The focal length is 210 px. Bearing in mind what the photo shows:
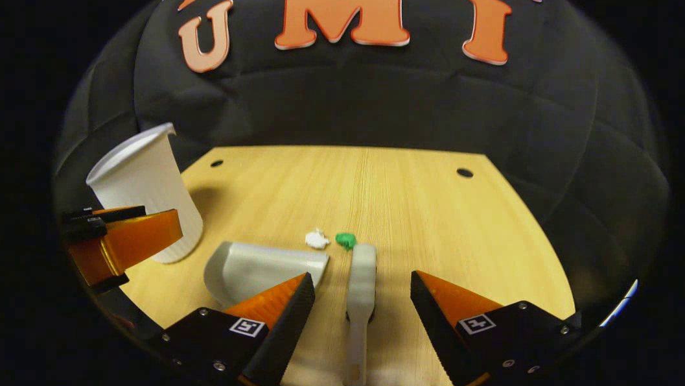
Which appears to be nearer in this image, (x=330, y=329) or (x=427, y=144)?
(x=330, y=329)

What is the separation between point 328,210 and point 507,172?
66.3 centimetres

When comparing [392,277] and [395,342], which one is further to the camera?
[392,277]

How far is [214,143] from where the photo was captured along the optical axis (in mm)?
706

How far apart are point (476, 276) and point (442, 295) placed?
0.23 meters

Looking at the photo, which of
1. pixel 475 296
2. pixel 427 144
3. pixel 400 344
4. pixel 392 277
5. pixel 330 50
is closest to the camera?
pixel 475 296

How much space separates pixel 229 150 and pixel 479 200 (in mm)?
802

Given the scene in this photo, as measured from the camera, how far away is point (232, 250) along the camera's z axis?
0.30 m

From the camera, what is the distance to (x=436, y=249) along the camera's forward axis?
1.033 ft

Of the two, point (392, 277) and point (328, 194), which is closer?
point (392, 277)

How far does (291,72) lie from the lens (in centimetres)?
49.9

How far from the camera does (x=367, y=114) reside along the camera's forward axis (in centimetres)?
56.9

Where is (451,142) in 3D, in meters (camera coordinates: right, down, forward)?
(0.333, -0.180, 0.581)

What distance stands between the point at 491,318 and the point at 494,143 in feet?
2.29

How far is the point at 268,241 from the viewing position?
1.138 feet

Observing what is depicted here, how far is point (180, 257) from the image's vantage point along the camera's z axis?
0.904 ft

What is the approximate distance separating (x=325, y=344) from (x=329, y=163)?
0.48 metres

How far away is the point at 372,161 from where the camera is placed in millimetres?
571

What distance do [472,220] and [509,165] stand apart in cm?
44.1

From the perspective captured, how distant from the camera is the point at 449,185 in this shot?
46.6cm

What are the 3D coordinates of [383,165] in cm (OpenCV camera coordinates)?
(10.7, -8.3, 55.1)

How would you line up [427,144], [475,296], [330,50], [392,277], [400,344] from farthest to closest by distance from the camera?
[427,144]
[330,50]
[392,277]
[400,344]
[475,296]

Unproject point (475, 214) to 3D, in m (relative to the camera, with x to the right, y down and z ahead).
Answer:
(0.271, 0.048, 0.375)
